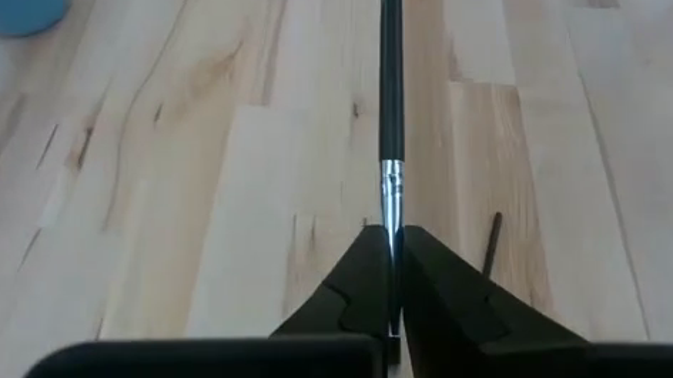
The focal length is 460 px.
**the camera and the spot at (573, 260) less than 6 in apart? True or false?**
False.

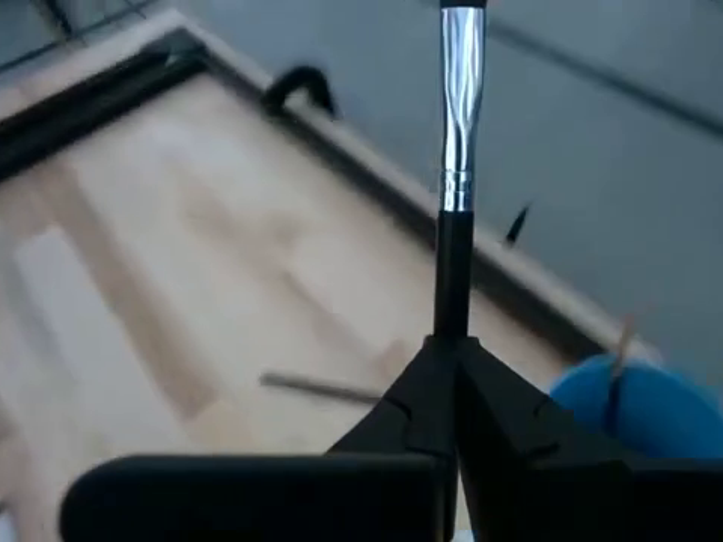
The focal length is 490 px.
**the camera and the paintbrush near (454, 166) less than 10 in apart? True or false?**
True.

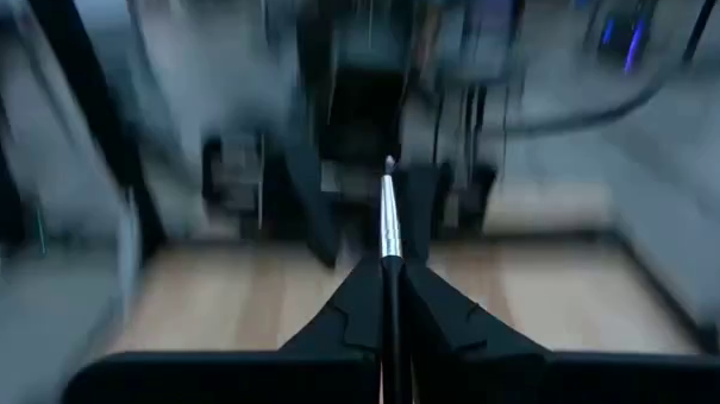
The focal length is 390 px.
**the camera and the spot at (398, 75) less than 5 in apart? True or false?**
False.

